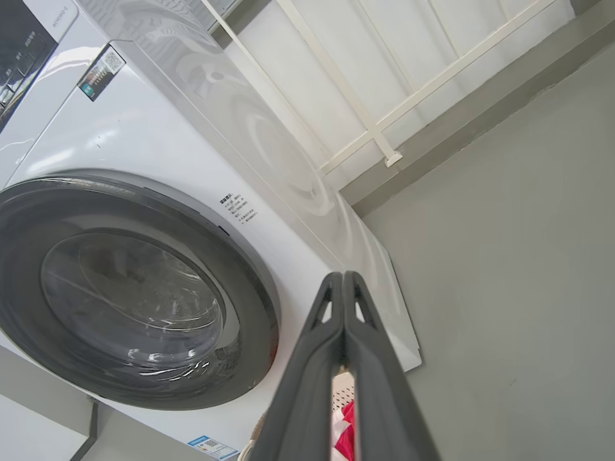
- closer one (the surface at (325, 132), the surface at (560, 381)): surface at (560, 381)
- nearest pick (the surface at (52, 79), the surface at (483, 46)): surface at (52, 79)
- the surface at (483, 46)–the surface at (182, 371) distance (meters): 1.24
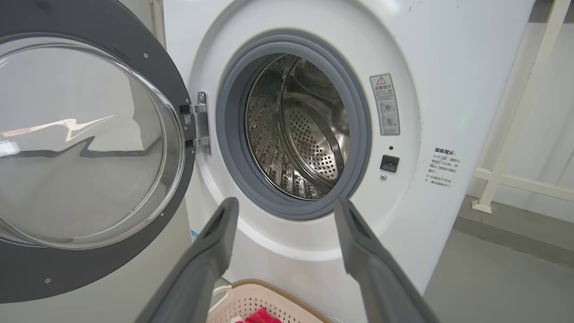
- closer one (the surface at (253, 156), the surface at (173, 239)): surface at (253, 156)
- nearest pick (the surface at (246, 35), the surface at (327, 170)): surface at (246, 35)
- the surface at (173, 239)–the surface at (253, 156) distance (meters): 0.48
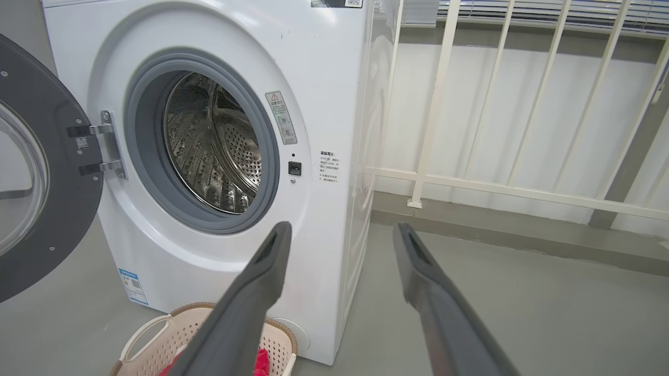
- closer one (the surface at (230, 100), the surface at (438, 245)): surface at (230, 100)
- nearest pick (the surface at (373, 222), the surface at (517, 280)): surface at (517, 280)
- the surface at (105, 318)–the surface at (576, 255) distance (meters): 1.61
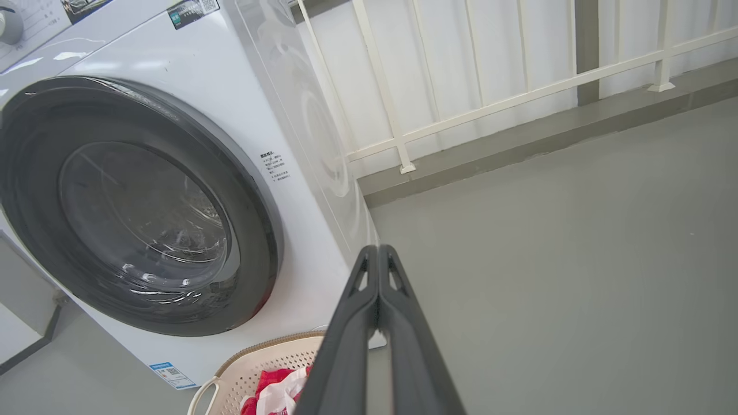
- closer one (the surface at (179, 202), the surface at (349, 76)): surface at (179, 202)
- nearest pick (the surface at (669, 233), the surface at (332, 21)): surface at (669, 233)
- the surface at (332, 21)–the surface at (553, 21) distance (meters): 0.88
